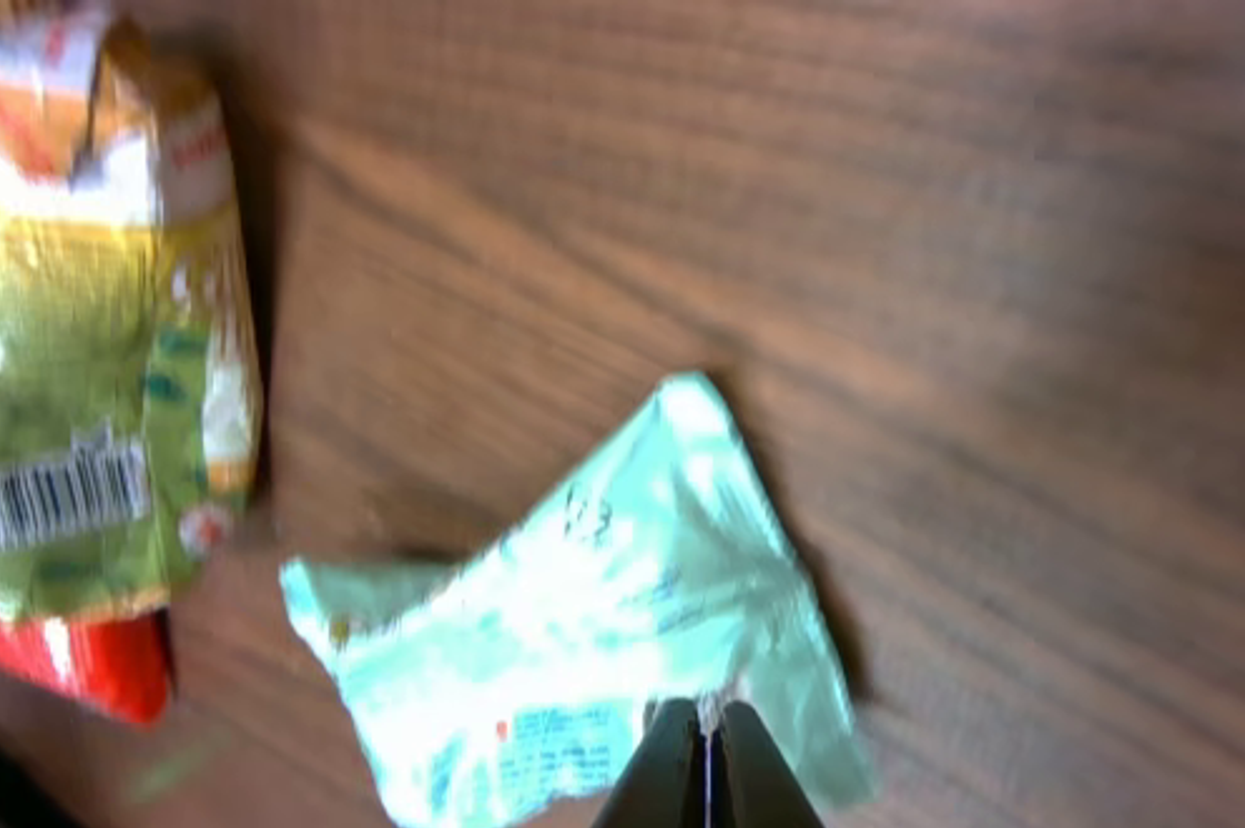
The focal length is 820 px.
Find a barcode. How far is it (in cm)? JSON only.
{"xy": [36, 503], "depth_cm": 18.8}
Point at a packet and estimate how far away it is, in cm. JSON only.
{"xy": [503, 656], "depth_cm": 16.1}
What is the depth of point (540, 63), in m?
0.15
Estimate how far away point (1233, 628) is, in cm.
12.8
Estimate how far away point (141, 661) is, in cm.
27.9
